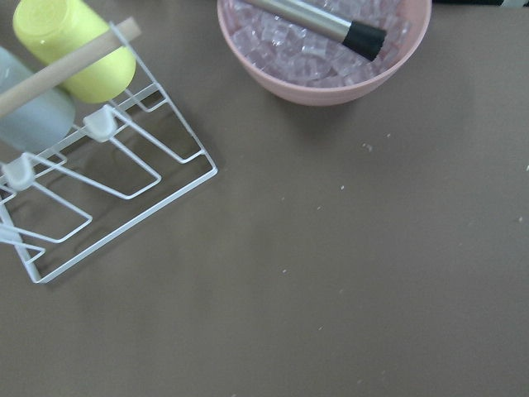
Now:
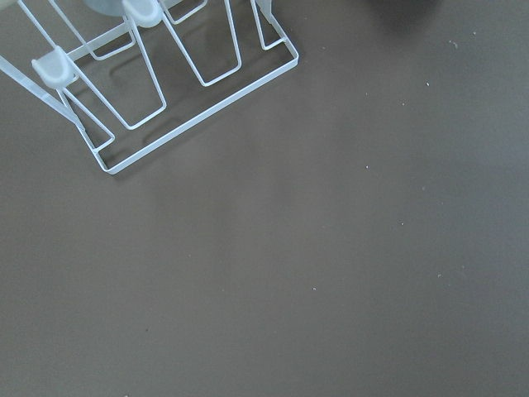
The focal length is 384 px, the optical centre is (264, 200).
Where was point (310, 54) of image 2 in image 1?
[229, 162]
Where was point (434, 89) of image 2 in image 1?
[348, 192]
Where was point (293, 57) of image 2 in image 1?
[212, 167]
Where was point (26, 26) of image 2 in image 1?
out of view
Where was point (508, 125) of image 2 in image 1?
[423, 226]
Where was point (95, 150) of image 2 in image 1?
[28, 262]
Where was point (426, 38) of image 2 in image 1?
[340, 142]
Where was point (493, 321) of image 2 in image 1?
out of view
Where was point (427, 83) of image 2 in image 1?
[342, 187]
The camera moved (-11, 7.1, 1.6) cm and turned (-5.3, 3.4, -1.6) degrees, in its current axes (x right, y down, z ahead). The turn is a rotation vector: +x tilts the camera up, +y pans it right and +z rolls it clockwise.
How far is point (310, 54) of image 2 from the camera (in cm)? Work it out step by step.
Same point in image 1: (229, 162)
Lens distortion: small
Without the rotation = (229, 162) rotated by (5.3, -3.4, 1.6) degrees = (207, 124)
Parallax in x = 207 − 310 = -103 px
Pixels from centre = 207 − 264 = -57 px
Depth = (focal length × move right − pixels from centre × move ahead) ÷ parallax = (384 × (-11) − (-57) × 1.6) ÷ (-103) = (-4224 − (-91.2)) ÷ (-103) = -4132.8 ÷ (-103) = 40.1 cm
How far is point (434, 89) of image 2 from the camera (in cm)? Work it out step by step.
Same point in image 1: (348, 192)
Lens distortion: small
Without the rotation = (348, 192) rotated by (5.3, -3.4, 1.6) degrees = (325, 159)
Parallax in x = 325 − 434 = -109 px
Pixels from centre = 325 − 264 = 61 px
Depth = (focal length × move right − pixels from centre × move ahead) ÷ parallax = (384 × (-11) − 61 × 1.6) ÷ (-109) = (-4224 − 97.6) ÷ (-109) = -4321.6 ÷ (-109) = 39.6 cm
